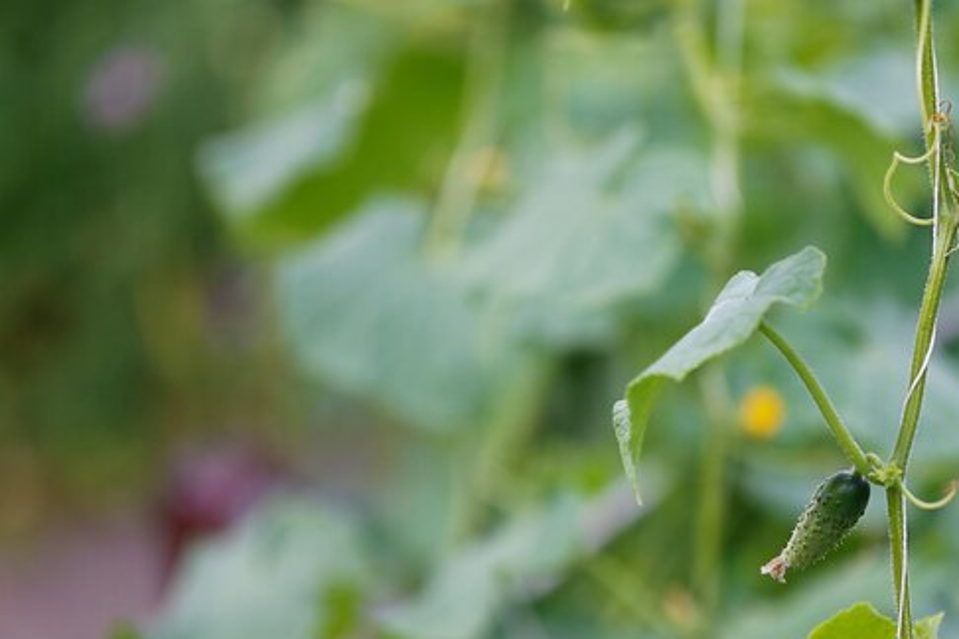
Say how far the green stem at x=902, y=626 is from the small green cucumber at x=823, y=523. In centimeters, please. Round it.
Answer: Roughly 4 cm
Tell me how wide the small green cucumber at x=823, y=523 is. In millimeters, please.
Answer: Roughly 14 mm
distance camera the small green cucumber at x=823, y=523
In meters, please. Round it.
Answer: Roughly 0.80 m
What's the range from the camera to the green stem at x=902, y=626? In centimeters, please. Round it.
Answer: Roughly 80 cm
